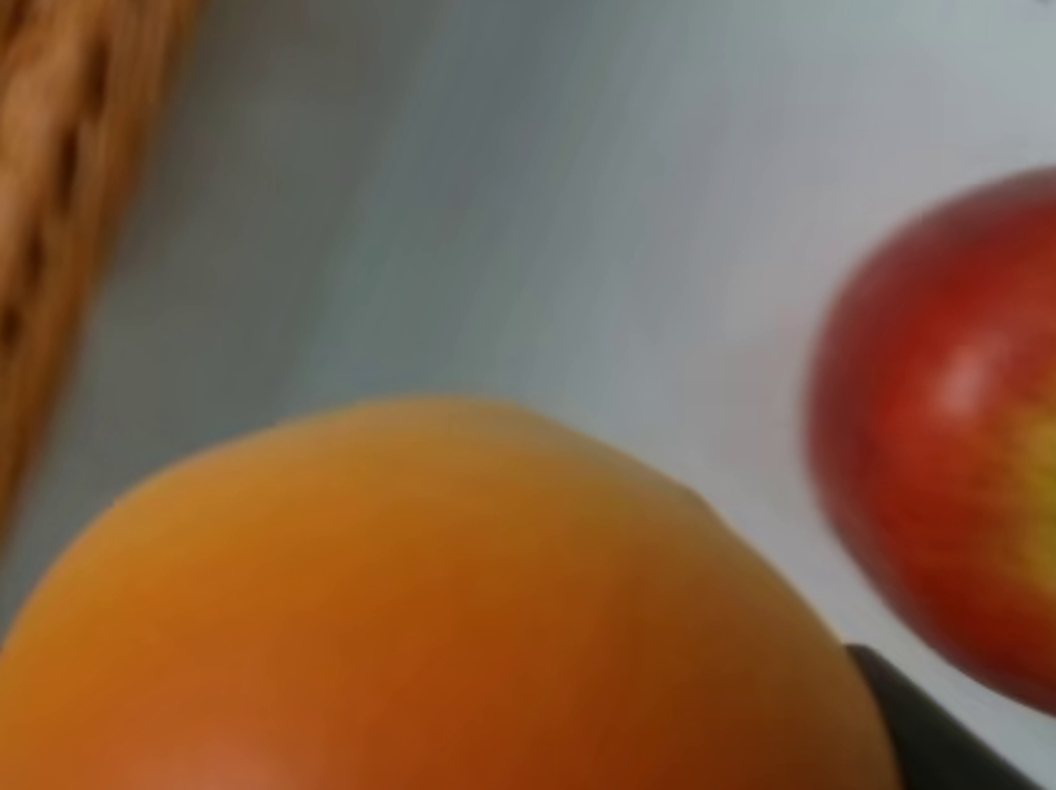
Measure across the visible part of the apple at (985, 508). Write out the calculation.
Physical span: about 6.9 cm
Opposite edges: (985, 188), (985, 685)
Span in pixels = 685 - 188 = 497 px
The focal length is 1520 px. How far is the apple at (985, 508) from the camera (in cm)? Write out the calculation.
Distance from the camera = focal length * physical span / span in pixels = 1520 * 6.9 / 497 = 21.1 cm
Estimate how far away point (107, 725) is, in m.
0.079
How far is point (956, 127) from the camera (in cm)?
26.2
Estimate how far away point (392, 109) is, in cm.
27.0
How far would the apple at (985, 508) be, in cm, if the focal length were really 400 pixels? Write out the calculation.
Distance from the camera = focal length * physical span / span in pixels = 400 * 6.9 / 497 = 5.6 cm
